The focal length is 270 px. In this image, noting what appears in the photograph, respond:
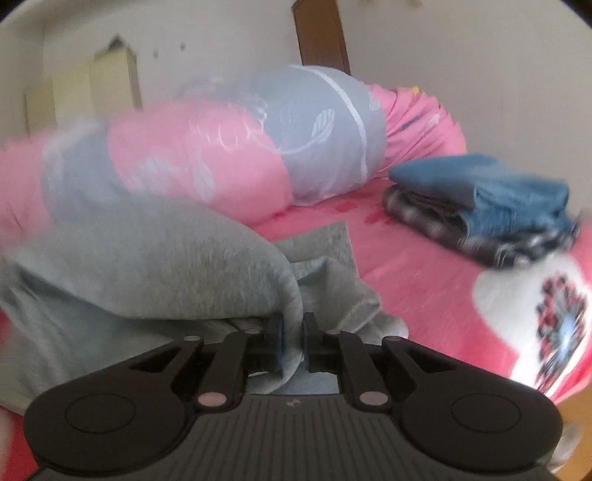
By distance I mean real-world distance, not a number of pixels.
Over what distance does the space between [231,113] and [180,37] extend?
2.612m

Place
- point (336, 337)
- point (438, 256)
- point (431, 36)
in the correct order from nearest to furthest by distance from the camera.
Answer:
point (336, 337) < point (438, 256) < point (431, 36)

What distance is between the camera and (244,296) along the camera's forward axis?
5.41 inches

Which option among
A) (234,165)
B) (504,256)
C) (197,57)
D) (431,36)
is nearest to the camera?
(504,256)

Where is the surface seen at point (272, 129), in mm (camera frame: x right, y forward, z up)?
(-29, 361, 171)

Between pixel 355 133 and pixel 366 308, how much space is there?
376 millimetres

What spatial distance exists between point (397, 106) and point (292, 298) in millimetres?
537

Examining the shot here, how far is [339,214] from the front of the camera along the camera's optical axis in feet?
1.403

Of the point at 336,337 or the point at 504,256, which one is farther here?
the point at 504,256

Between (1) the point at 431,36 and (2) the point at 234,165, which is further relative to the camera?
(1) the point at 431,36

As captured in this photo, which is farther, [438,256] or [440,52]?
[440,52]

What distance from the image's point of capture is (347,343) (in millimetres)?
86

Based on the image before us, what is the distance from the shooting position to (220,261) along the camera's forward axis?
0.142m

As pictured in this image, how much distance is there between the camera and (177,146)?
323 millimetres

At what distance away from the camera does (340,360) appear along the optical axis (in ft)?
0.268

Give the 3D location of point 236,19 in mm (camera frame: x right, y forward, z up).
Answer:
(-565, 1992, 2332)

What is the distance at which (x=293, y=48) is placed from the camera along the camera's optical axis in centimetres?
234.1

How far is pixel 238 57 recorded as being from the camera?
2192mm

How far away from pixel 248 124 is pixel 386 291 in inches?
11.13

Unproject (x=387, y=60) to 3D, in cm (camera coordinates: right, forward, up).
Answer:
(60.3, 136.7, 121.2)

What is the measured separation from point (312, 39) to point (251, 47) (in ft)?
2.035

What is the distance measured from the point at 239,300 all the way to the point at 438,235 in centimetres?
23.6

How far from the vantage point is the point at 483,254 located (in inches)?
8.58
